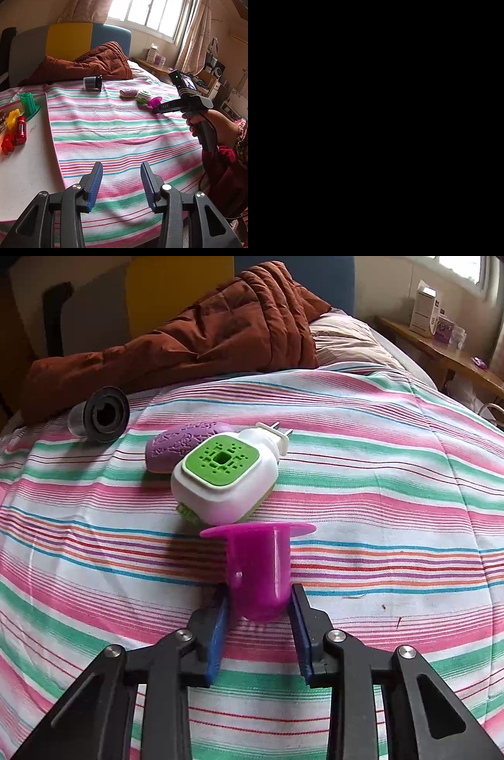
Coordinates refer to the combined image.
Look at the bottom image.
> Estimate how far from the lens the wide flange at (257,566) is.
~10.2 centimeters
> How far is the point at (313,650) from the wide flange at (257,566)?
~4.4 centimeters
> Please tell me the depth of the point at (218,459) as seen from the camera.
~13.3 centimeters
